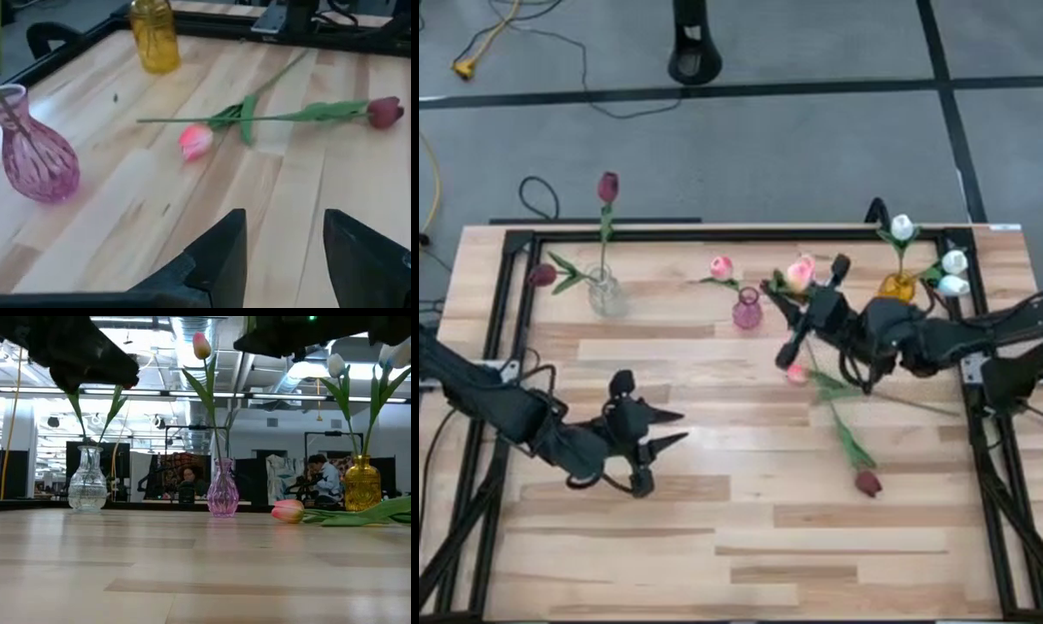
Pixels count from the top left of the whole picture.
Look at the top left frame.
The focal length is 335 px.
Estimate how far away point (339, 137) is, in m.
0.401
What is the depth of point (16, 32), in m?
2.941
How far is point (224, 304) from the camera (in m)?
0.070
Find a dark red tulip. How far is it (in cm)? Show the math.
Pixel: (386, 110)
Edge pixels: (368, 116), (403, 109)
Size in the image = sqrt((403 - 368)^2 + (116 - 109)^2) = 36 px
Real size ≈ 4.4 cm
Distance from the camera = focal length * real size / size in the image = 335 * 4.4 / 36 = 40.9 cm
